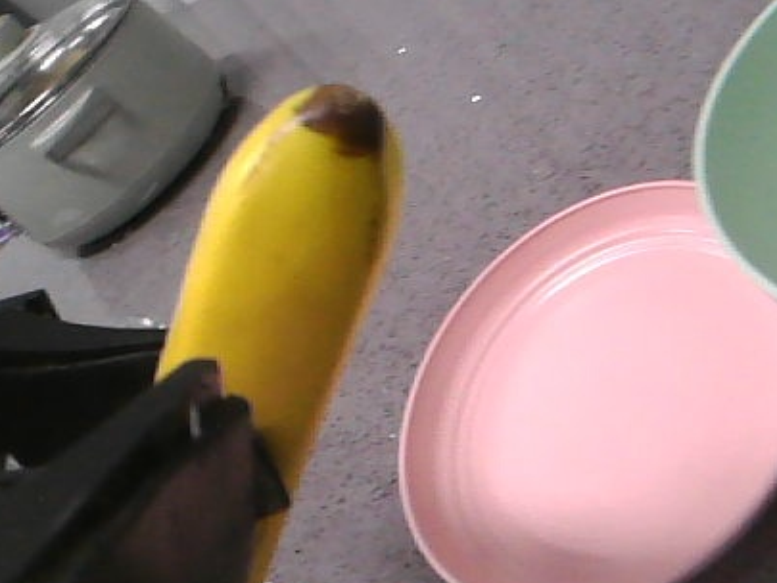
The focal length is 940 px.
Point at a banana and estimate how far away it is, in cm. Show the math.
Pixel: (292, 240)
Endpoints: (195, 239), (365, 306)
Size in the image = √((365 − 195)² + (306 − 239)²) = 183 px
Physical size ≈ 3.4 cm
Depth = focal length × physical size ÷ size in the image = 940 × 3.4 ÷ 183 = 17.5 cm
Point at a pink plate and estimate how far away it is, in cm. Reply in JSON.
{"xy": [609, 403], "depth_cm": 40.3}
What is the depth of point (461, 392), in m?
0.444
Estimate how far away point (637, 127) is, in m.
0.534
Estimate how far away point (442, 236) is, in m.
0.574
